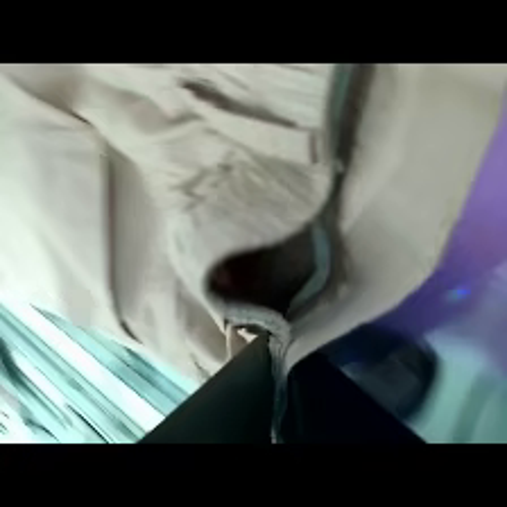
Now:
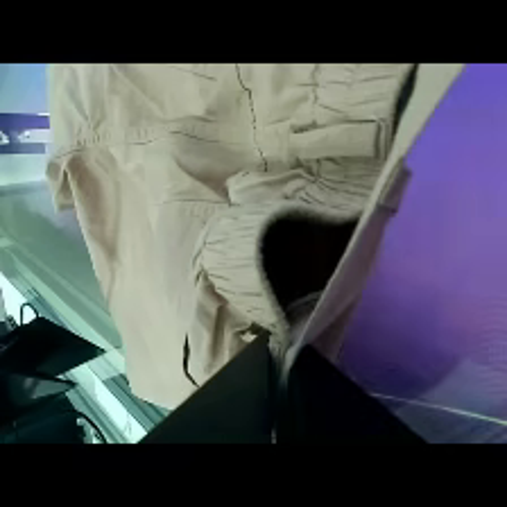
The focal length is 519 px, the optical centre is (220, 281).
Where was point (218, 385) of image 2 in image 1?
on the gripper
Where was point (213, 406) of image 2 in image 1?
on the gripper
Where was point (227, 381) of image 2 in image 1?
on the gripper
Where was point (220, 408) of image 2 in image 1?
on the gripper
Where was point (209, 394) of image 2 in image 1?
on the gripper
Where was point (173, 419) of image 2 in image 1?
on the gripper
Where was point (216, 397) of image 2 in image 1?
on the gripper
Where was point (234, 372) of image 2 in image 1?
on the gripper
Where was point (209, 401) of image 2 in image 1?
on the gripper
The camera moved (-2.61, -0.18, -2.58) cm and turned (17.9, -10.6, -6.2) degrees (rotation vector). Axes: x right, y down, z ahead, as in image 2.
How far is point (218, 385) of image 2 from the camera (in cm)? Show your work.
Same point in image 1: it moves with the camera, so can't triangulate
Depth: about 12.3 cm
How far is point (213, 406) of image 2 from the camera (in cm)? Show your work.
Same point in image 1: it moves with the camera, so can't triangulate
Depth: about 11.2 cm
